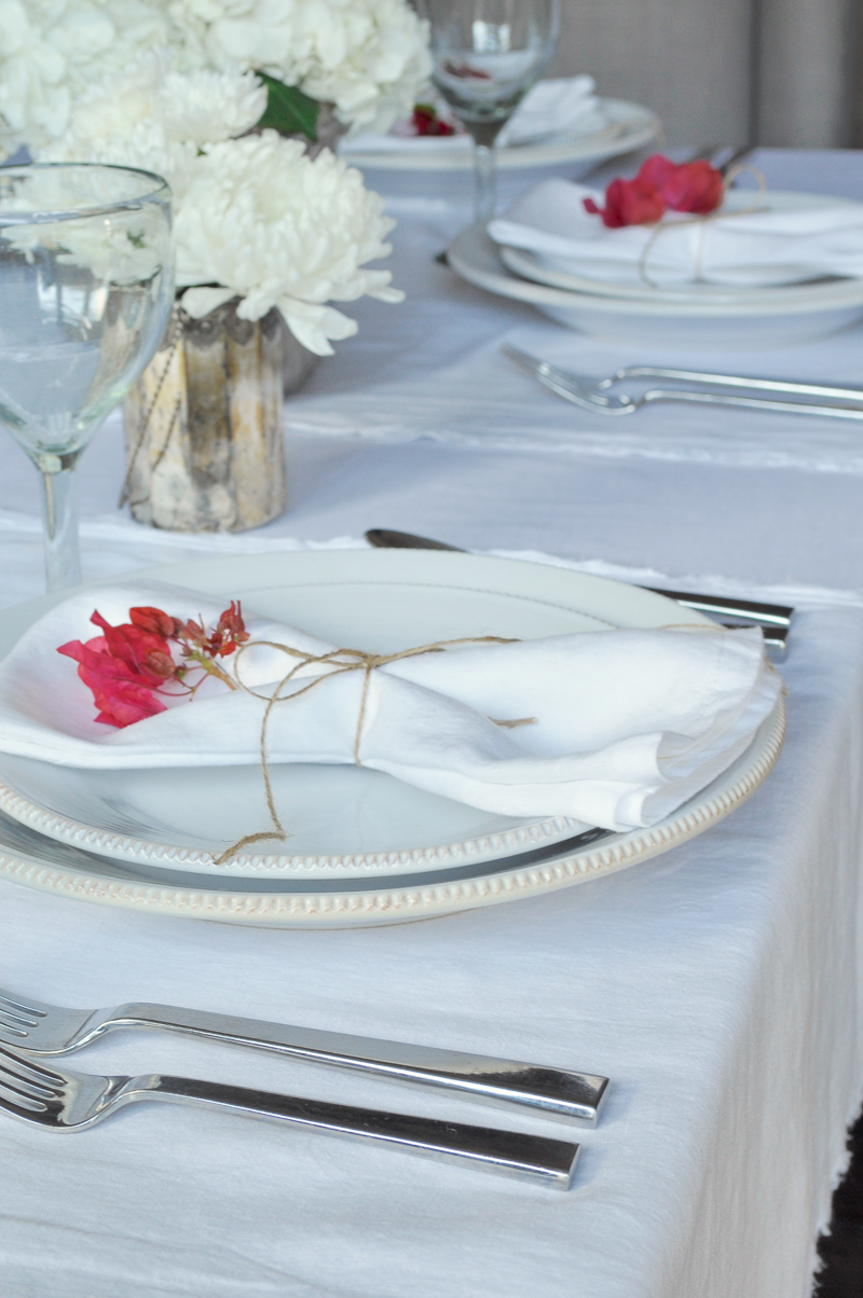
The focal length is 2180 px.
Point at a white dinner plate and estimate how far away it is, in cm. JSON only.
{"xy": [529, 153], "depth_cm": 164.6}
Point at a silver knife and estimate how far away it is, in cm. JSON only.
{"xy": [709, 605], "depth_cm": 89.6}
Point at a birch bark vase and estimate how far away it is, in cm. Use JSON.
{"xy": [209, 424], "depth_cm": 101.1}
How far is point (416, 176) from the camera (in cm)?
166.7
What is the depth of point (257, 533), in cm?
102.6
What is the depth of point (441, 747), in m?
0.74
